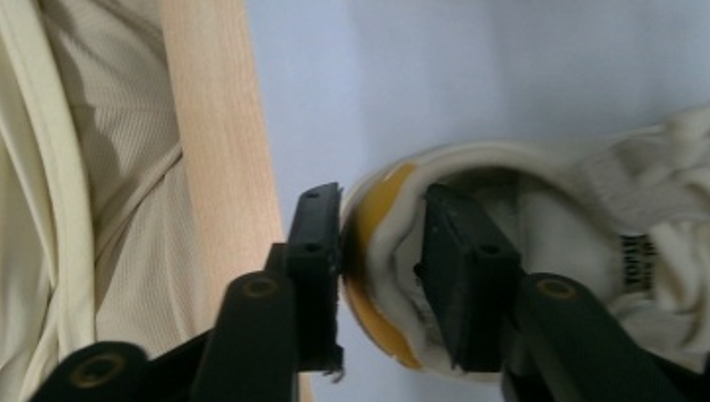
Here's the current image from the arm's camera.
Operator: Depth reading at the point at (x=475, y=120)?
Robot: 15.0 centimeters
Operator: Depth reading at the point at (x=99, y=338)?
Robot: 22.5 centimeters
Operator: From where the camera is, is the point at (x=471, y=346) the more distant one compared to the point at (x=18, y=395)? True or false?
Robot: False
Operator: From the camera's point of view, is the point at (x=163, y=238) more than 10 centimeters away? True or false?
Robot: True
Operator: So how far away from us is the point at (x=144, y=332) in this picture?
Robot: 22.5 centimeters
